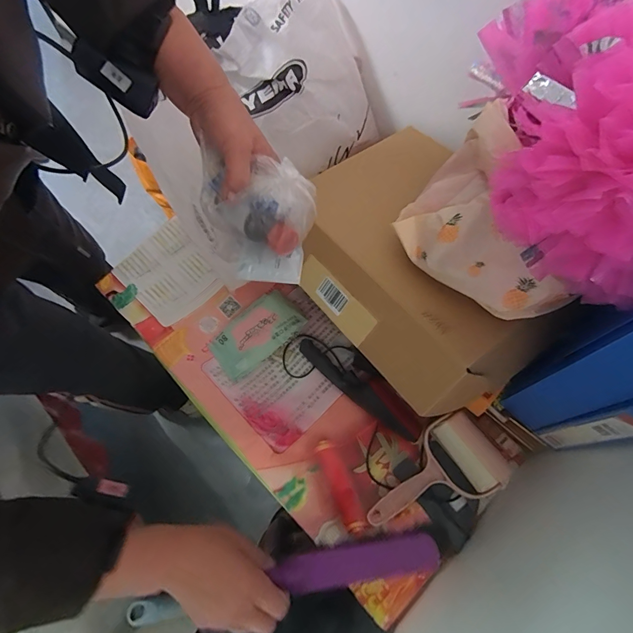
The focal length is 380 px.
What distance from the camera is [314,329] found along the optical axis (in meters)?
0.686

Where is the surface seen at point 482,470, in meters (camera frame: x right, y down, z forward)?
(0.227, 0.212, 0.516)

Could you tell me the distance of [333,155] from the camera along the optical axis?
0.614 meters

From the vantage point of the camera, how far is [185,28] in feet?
1.131

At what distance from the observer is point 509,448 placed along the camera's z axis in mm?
577

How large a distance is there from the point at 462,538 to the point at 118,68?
0.698 meters

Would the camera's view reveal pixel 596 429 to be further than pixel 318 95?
No

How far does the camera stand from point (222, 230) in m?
0.395

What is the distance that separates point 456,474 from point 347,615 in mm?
240

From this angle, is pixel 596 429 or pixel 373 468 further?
pixel 373 468

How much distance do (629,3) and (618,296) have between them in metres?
0.210

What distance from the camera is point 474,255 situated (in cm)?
38.1

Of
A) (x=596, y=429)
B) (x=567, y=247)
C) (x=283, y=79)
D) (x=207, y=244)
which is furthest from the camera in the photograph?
(x=207, y=244)

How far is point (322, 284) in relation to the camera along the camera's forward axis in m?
0.514

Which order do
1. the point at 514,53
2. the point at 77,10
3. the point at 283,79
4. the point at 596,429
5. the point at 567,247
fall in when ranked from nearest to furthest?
the point at 567,247 < the point at 77,10 < the point at 514,53 < the point at 596,429 < the point at 283,79

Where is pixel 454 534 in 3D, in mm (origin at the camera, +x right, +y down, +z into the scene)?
(201, 318, 549)

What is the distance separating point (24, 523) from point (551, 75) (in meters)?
0.565

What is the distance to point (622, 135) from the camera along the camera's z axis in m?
0.240

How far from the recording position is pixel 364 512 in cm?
55.8

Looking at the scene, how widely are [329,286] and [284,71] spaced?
294 mm

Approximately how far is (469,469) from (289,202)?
1.433 ft

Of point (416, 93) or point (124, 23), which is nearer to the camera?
point (124, 23)

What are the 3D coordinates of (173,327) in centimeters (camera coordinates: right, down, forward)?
(-25.6, 2.0, 67.3)
